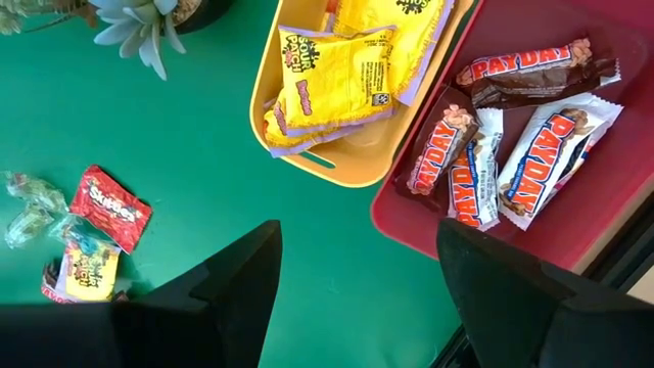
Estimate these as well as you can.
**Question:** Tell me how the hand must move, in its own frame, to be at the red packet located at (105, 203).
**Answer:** Left 253 mm, down 93 mm and forward 235 mm

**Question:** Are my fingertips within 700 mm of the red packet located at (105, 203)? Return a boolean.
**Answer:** True

